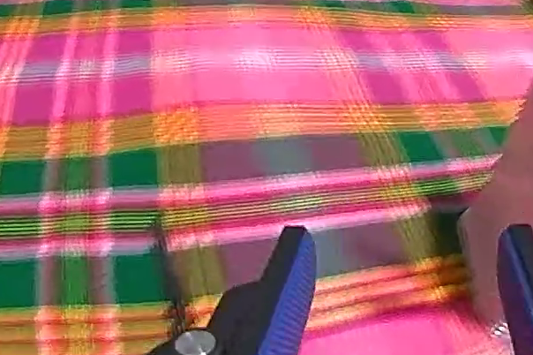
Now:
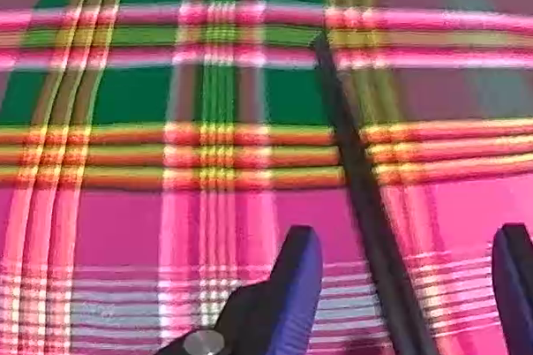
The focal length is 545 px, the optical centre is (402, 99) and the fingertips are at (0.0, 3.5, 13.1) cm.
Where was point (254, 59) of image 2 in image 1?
[103, 245]
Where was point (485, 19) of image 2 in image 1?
[305, 182]
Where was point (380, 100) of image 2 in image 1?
[207, 275]
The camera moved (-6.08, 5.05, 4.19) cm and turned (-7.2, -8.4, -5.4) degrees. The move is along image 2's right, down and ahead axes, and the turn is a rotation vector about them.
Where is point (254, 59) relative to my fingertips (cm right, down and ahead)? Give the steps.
In image 1: (103, 245)
Lens distortion: too large to triangulate
Depth ~ 24.5 cm
Right of the camera ~ -6.8 cm
Down from the camera ~ -1.9 cm
From the fingertips = (right, down, depth) - fingertips = (-6.8, -1.9, 24.5) - (0.0, 3.5, 13.1) = (-6.8, -5.4, 11.4) cm
Between the fingers? no
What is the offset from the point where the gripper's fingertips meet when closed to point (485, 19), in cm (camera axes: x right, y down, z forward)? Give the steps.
In image 1: (305, 182)
Lens distortion: small
With the camera's turn undone = (305, 182) rotated by (7.2, 8.4, 5.4) degrees = (382, 107)
Shift in x = 382 - 485 = -103 px
Pixels from centre = 382 - 402 = -20 px
Depth = (focal length * move right - pixels from centre * move ahead) / shift = (545 * (-6.08) - (-20) * 4.19) / (-103) = (-3313.6 - (-83.8)) / (-103) = -3229.8 / (-103) = 31.4 cm
Right of the camera = (x - centre x) * depth / focal length = (485 - 402) * 31.4 / 545 = 4.8 cm
Down from the camera = (y - centre y) * depth / focal length = (19 - 99) * 31.4 / 545 = -4.6 cm
From the fingertips = (right, down, depth) - fingertips = (4.8, -4.6, 31.4) - (0.0, 3.5, 13.1) = (4.8, -8.1, 18.3) cm
Between the fingers? no
